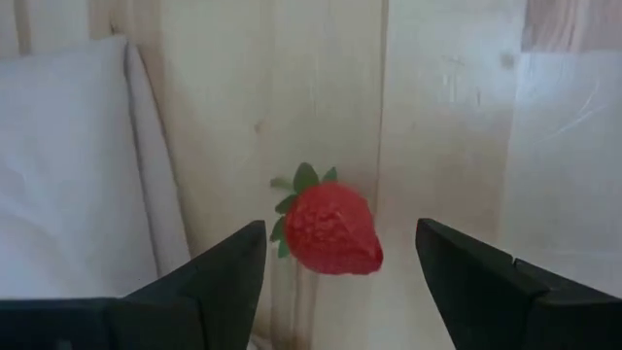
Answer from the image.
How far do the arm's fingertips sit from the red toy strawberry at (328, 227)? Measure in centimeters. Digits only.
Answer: 1.3
